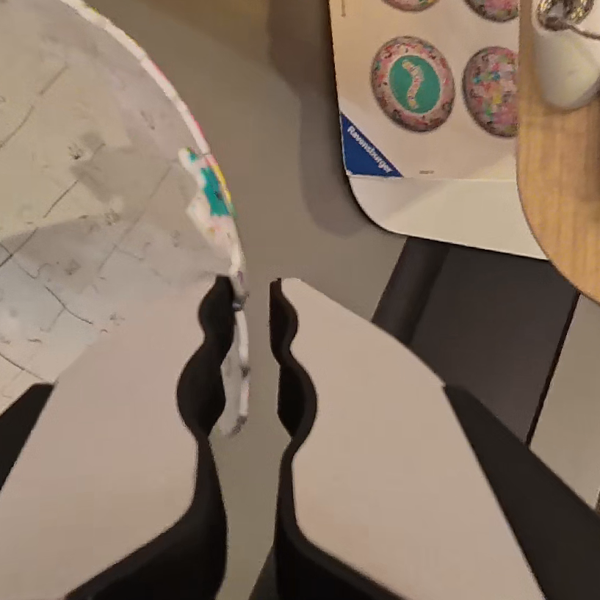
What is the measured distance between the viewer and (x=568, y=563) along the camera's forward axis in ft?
0.23

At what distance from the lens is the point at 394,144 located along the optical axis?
0.934ft

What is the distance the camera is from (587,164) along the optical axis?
16.2 cm

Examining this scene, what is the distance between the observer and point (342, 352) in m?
0.10

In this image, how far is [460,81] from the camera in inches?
11.94

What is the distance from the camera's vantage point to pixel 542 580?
67mm
